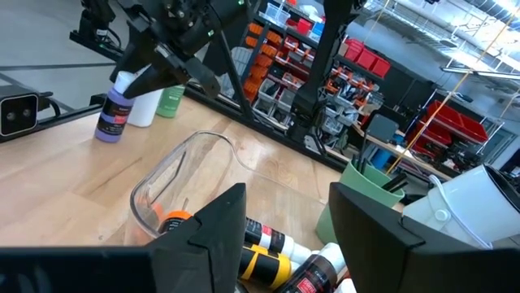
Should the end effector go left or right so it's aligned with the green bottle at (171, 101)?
The green bottle at (171, 101)? left.

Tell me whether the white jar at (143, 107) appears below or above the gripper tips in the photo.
In the photo, the white jar at (143, 107) is above the gripper tips.

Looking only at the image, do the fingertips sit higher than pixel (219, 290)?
Yes.

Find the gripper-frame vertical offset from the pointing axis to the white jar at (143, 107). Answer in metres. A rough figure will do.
In the tool frame, the vertical correction needed to align with the white jar at (143, 107) is 0.03m down.

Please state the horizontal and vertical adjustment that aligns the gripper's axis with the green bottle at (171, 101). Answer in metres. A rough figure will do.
It's 0.18m to the left and 0.04m down in the gripper's frame.

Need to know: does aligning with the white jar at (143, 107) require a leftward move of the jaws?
Yes.

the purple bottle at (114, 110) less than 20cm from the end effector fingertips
No.

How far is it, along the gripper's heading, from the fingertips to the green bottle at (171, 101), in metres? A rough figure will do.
0.41m more.

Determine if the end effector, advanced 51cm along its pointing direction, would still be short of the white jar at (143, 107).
No.

